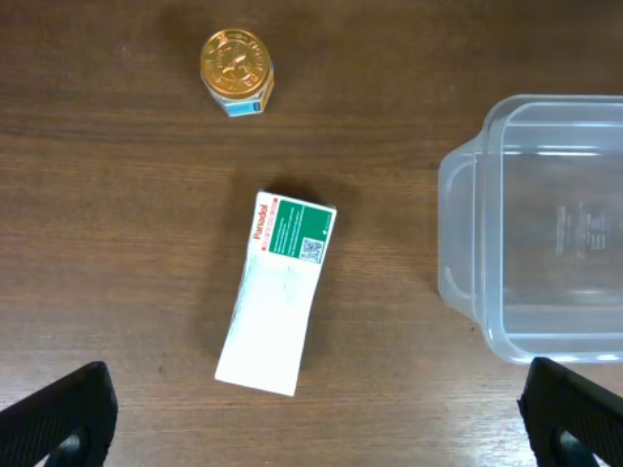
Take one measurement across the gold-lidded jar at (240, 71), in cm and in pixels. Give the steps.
Actual size ≈ 4.1 cm
Edge pixels: (201, 75), (273, 68)
Size in the image = √((273 - 201)² + (75 - 68)²) = 72 px
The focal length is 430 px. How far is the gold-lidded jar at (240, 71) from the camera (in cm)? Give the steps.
Depth = focal length · actual size / size in the image = 430 · 4.1 / 72 = 24.5 cm
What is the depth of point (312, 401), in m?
0.296
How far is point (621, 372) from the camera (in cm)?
31.5
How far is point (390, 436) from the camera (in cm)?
30.0
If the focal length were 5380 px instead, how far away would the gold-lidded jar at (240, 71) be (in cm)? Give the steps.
Depth = focal length · actual size / size in the image = 5380 · 4.1 / 72 = 306.4 cm
